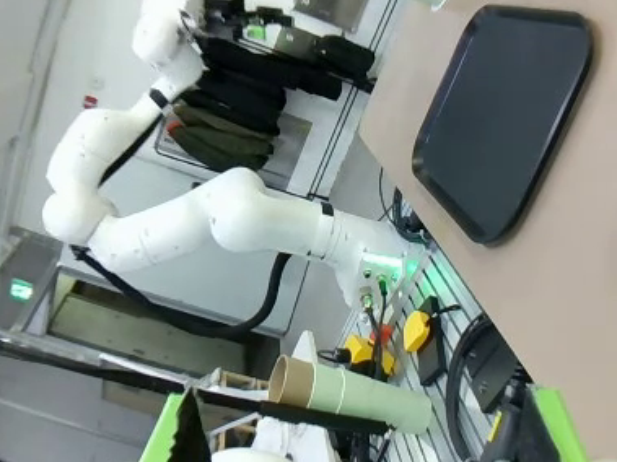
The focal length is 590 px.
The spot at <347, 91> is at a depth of 443.6 centimeters.
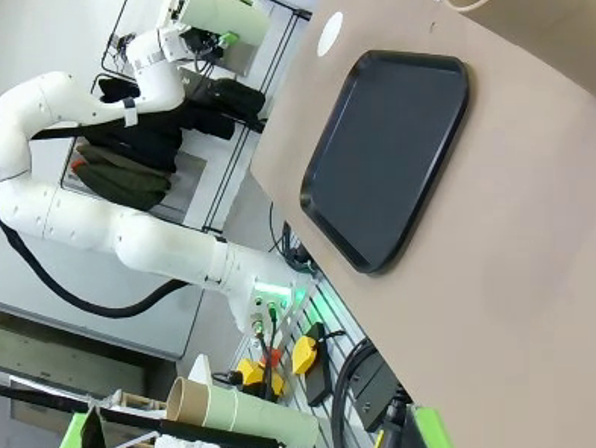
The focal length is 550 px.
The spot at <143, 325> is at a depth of 457.9 centimeters.
